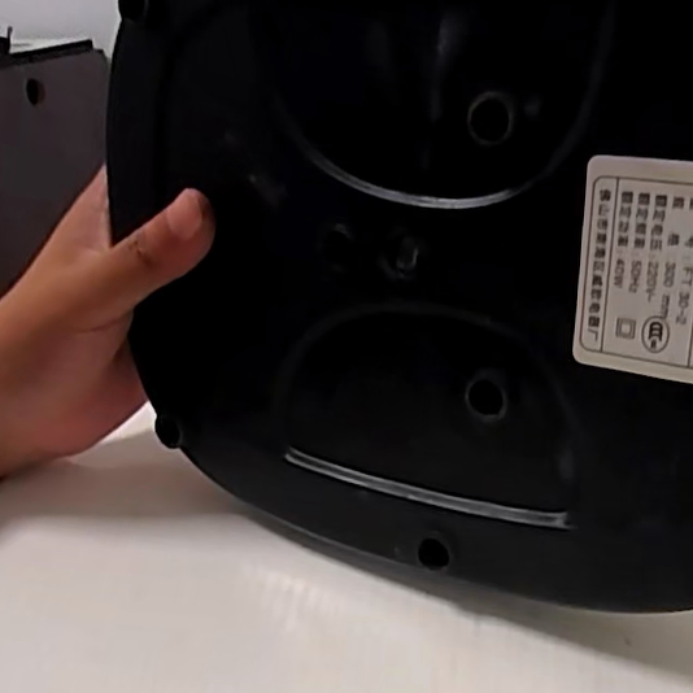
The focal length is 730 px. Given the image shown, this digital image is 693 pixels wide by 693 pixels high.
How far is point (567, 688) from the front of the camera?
190 millimetres

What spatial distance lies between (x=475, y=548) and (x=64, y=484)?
0.16 metres

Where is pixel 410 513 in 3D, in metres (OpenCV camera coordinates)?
(0.021, 0.047, 0.213)

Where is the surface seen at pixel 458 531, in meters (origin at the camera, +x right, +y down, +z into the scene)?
(0.034, 0.051, 0.205)

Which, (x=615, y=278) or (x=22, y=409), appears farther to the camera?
(x=22, y=409)

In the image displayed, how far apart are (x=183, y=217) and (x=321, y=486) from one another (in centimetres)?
8.9

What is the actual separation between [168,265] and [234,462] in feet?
0.22

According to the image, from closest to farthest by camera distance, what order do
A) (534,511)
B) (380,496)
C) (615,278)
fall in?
(615,278)
(534,511)
(380,496)

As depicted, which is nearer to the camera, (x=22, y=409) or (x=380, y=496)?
(x=380, y=496)

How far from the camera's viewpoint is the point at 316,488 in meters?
0.23

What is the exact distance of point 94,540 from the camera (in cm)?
26.6

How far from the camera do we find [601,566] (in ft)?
0.60

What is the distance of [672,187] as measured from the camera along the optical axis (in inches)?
5.83

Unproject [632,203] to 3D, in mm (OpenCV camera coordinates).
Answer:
(66, -33, 155)

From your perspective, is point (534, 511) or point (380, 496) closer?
point (534, 511)

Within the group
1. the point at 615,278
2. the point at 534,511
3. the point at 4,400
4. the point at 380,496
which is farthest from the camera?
the point at 4,400

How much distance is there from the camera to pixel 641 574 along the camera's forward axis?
6.96 inches

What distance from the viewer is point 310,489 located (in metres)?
0.23

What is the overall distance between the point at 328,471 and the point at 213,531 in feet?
0.18

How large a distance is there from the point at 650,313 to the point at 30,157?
60.20 inches

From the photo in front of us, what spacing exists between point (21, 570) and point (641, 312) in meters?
0.21

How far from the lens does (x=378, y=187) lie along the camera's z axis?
0.19 metres

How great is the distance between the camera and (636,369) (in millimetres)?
164
